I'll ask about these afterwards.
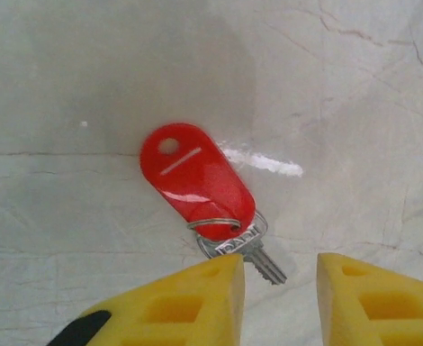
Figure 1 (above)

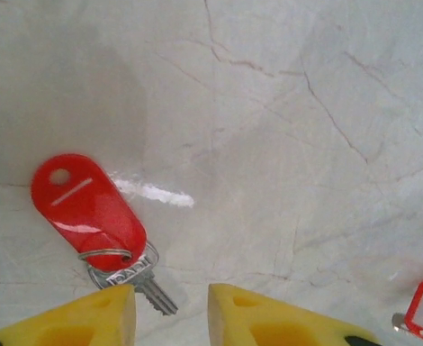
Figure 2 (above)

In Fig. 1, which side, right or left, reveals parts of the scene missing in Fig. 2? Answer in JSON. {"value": "left"}
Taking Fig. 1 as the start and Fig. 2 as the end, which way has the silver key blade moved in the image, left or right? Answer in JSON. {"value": "left"}
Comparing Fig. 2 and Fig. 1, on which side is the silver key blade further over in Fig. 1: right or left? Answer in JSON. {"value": "right"}
